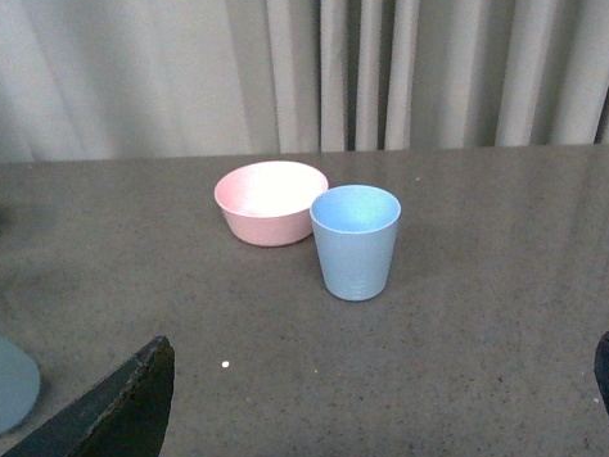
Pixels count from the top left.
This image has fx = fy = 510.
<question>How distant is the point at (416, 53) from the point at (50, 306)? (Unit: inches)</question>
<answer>19.7 in</answer>
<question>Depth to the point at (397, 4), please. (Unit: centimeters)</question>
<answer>60.0 cm</answer>
